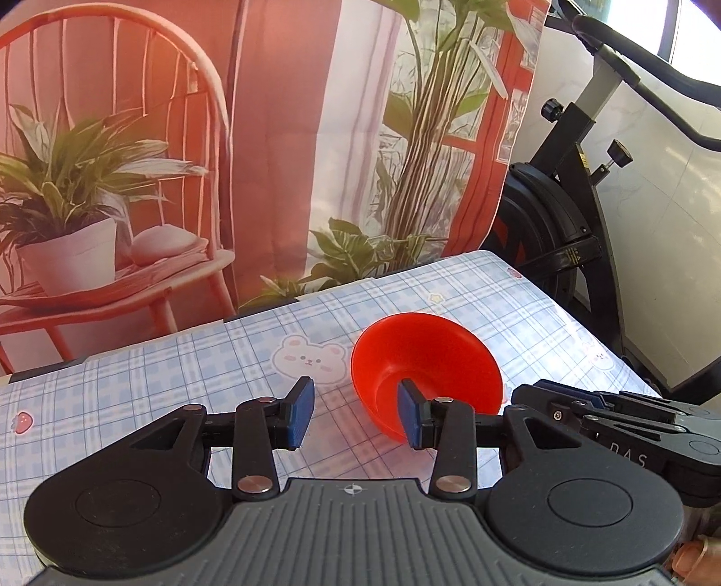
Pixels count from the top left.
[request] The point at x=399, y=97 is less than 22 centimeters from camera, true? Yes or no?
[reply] No
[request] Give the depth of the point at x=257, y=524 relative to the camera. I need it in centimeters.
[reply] Approximately 4.7 centimeters
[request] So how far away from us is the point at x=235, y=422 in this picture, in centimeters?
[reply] Approximately 8.3 centimeters
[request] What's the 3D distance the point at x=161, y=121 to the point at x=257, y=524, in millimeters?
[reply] Approximately 358 millimeters
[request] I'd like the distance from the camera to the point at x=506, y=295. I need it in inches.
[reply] Approximately 15.4 inches
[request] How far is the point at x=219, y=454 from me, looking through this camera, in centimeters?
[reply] Approximately 21.4 centimeters
